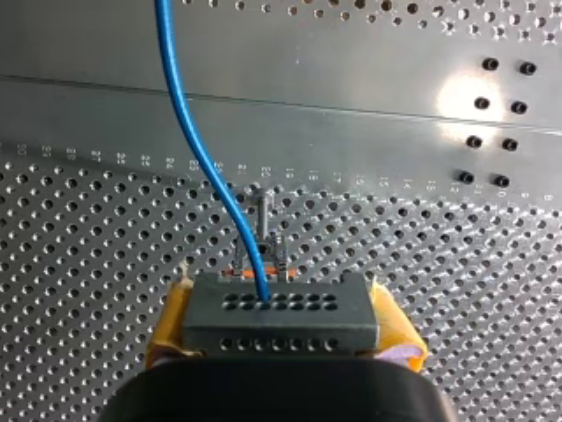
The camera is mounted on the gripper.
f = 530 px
Could you check if the spot at pixel column 283, row 50 is closer to the camera than 20 inches?
Yes.

Could you check if the spot at pixel column 118, row 289 is closer to the camera than 40 inches?
Yes.

Could you check if the spot at pixel column 215, row 248 is closer to the camera than 30 inches?
Yes.

Could you check if the spot at pixel column 206, row 134 is closer to the camera than 30 inches?
Yes.

Could you check if the spot at pixel column 90, row 268 is closer to the camera than 11 inches?
No.

Could you check if the spot at pixel column 237, row 134 is closer to the camera than 13 inches?
No.

